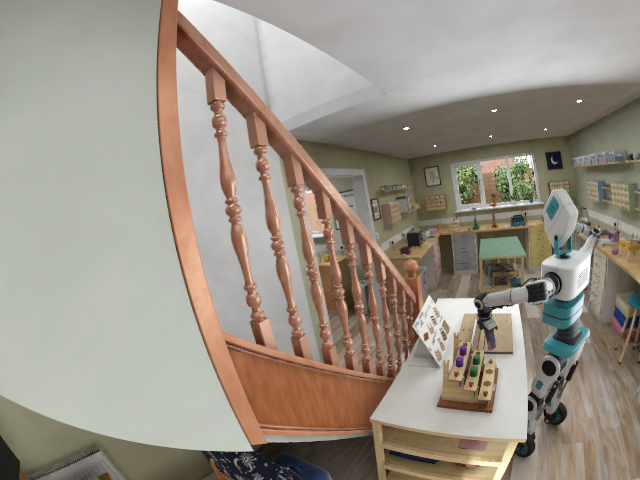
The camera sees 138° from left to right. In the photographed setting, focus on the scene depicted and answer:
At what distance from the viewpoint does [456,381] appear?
34.88 inches

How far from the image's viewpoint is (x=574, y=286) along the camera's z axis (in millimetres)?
818

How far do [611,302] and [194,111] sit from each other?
4398 mm

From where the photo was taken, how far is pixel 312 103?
1838 mm

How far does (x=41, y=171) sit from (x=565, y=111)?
3.700m

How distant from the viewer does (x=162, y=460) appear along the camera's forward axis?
103.7 cm

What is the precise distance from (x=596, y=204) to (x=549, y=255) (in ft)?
4.288

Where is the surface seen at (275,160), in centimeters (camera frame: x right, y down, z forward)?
(-36.7, -65.5, 210.2)

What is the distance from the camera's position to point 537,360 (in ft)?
5.822

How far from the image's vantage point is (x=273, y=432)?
1.990ft

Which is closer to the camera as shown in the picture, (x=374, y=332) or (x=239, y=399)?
(x=239, y=399)

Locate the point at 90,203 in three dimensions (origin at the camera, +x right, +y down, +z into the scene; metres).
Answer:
(-0.371, -0.059, 0.314)

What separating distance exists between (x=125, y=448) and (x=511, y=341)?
232.6 cm

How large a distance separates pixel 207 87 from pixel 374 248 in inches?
36.26

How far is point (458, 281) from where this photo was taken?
432.8 centimetres

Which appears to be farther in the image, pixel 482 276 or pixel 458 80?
pixel 482 276

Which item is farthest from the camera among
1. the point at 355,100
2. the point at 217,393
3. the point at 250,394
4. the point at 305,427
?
the point at 355,100

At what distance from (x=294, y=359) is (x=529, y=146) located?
5.422 metres

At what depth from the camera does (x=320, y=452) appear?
1548 millimetres

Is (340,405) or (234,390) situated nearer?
(234,390)

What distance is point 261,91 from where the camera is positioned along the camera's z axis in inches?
78.72

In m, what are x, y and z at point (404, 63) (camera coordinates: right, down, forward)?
(0.425, -0.887, 1.085)

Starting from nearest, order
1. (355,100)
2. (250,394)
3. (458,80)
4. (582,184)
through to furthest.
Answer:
(250,394) < (458,80) < (355,100) < (582,184)
